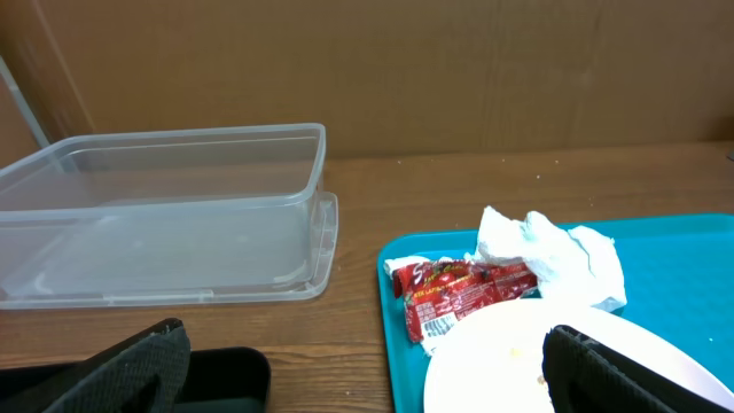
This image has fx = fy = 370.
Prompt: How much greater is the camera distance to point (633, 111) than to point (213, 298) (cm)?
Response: around 24.3 cm

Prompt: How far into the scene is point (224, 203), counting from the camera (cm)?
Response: around 29.2 cm

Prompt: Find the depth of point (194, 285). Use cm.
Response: around 34.8 cm

